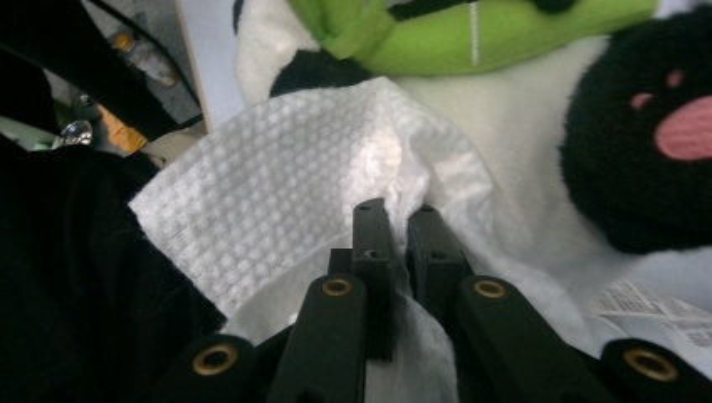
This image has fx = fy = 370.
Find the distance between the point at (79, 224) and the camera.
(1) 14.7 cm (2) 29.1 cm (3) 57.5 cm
(2)
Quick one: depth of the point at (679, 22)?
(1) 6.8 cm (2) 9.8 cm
(1)
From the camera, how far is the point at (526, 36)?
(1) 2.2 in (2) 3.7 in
(2)
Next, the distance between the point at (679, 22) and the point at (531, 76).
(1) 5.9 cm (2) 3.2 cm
(2)
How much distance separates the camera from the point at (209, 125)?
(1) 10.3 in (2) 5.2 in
(1)
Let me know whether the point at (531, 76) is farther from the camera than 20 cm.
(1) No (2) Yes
(1)
